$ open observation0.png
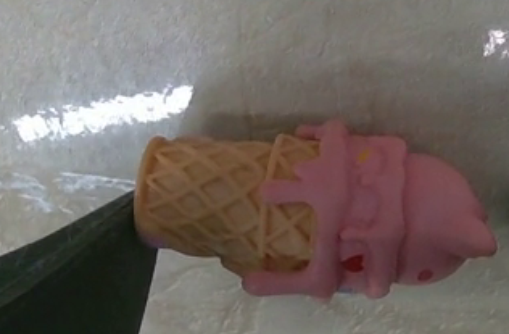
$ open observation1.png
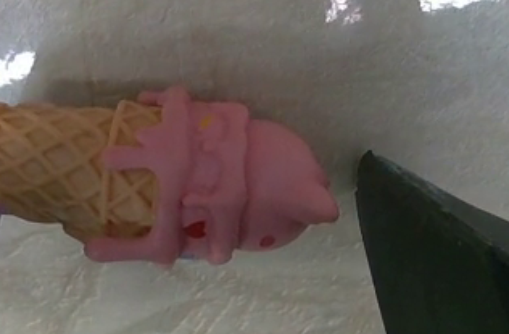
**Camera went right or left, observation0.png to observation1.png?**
right

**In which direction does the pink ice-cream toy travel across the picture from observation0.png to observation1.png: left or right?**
left

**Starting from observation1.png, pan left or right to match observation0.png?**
left

